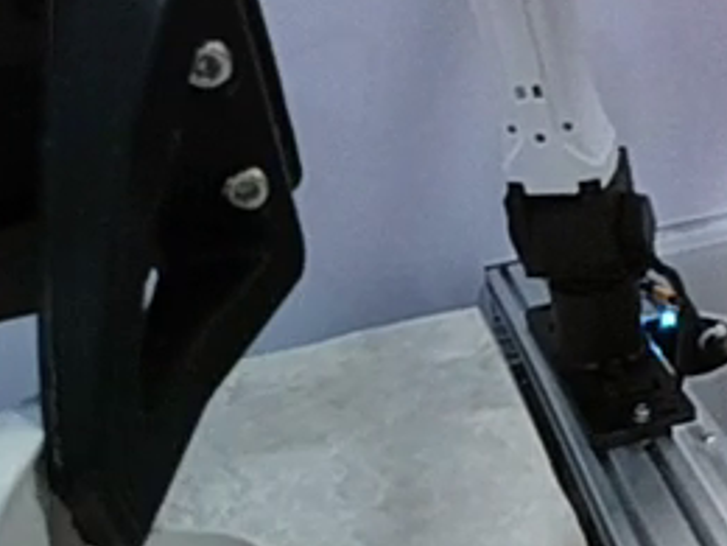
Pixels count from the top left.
How far is point 90,306 from me, looking through this camera (millimetres)? Digits only. -> 90
If you stretched a string from point 90,306 straight to point 686,158, how long would it be (millimetres)? Digits only. -> 801
Can you tell if point 686,158 is more than 2000mm away from the camera? (yes/no) -> No.
Between point 99,298 and point 334,138, which is at greater depth? -> point 334,138
Point 51,46: less than 75mm from camera? (yes/no) -> No.
Need the farther of point 689,96 and point 521,527 from the camera. -> point 689,96
